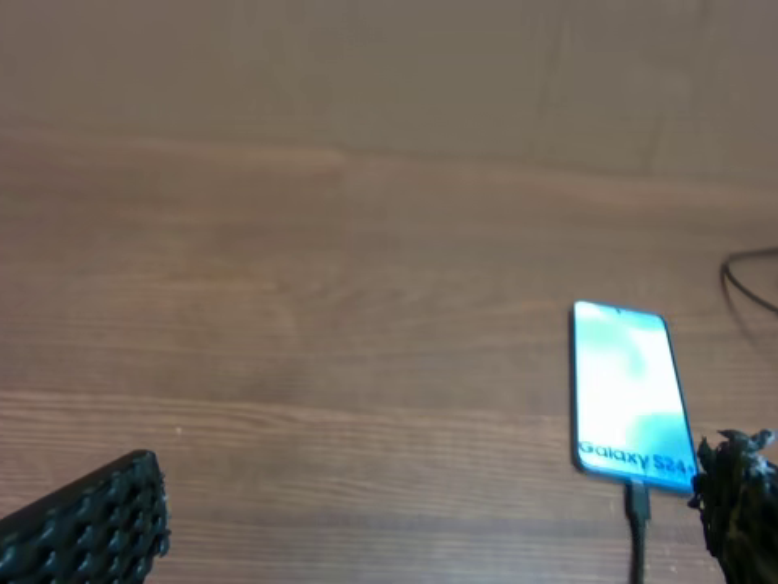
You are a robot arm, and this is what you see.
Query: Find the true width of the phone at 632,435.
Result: 79 mm
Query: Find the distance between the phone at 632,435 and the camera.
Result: 335 mm
